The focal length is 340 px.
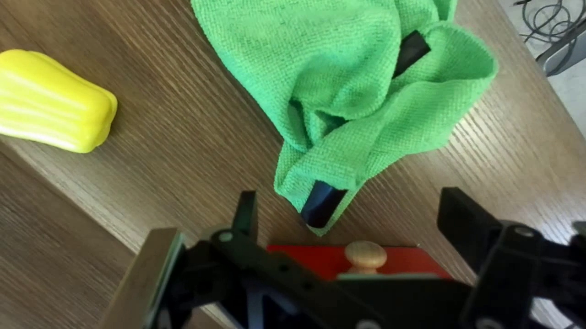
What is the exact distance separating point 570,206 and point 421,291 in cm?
23.8

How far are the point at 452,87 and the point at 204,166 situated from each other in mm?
161

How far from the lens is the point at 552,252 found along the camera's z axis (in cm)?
11.4

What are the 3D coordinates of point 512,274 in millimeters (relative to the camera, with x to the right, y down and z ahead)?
(57, 29, 88)

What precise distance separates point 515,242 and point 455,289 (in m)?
0.036

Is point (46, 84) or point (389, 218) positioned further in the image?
point (389, 218)

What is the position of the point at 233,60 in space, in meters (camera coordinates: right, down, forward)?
(-0.033, -0.059, 0.189)

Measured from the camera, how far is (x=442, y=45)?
19.1 cm

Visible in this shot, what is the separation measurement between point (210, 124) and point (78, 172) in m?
0.098

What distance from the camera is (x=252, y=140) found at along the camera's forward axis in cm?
22.9

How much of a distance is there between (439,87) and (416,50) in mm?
25

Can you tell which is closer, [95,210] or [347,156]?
[347,156]

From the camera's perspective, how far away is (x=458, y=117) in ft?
0.612

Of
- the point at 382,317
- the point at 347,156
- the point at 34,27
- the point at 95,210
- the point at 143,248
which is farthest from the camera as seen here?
the point at 95,210

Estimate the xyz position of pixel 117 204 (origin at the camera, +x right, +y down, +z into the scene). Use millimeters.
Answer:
(-124, 28, 237)

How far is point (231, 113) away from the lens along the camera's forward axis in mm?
223

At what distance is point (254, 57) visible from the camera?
0.185 m

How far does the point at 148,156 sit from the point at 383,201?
0.553 ft

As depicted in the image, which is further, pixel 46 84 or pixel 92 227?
pixel 92 227

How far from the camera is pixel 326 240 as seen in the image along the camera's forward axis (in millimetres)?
252

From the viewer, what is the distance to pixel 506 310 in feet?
0.239

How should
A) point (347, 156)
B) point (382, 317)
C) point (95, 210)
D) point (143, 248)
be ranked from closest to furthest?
point (382, 317)
point (143, 248)
point (347, 156)
point (95, 210)

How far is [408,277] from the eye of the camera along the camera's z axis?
0.319 feet
